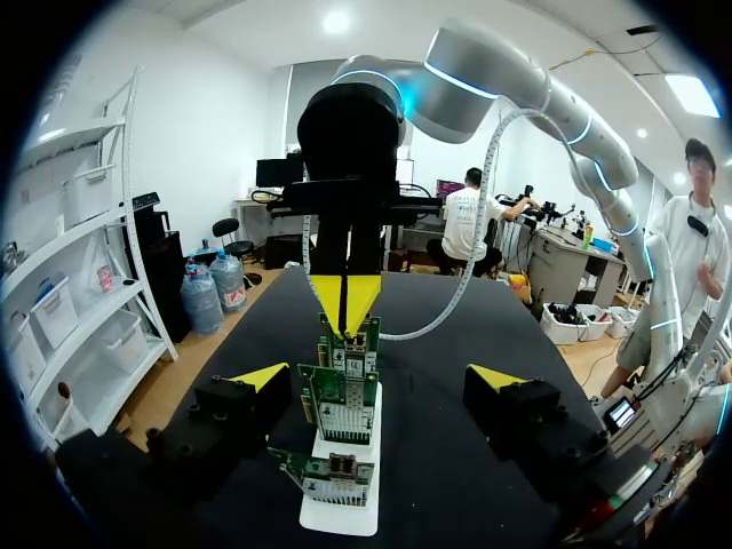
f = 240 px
Q: is pixel <199, 414> nearer to camera compared to pixel <302, 334>
1. No 2. Yes
A: 2.
Q: distance camera pixel <500, 245>
1. 2.5 m 2. 1.2 m
A: 1.
Q: Is it more than 0.8 m from the camera to pixel <220, 175>?
1. Yes 2. No
A: 1.
Q: How far into the scene is pixel <445, 237>, counting from the camera?
1. 1.3 m 2. 2.0 m 3. 0.8 m
A: 2.
Q: For pixel <421, 348> and pixel <518, 240>, whose distance to the camera is larger?
1. pixel <518, 240> 2. pixel <421, 348>
A: 1.
Q: If you measured straight from pixel <518, 240> to pixel <421, 348> with a ruler, what would you get?
1. 1.2 m 2. 2.2 m
A: 2.
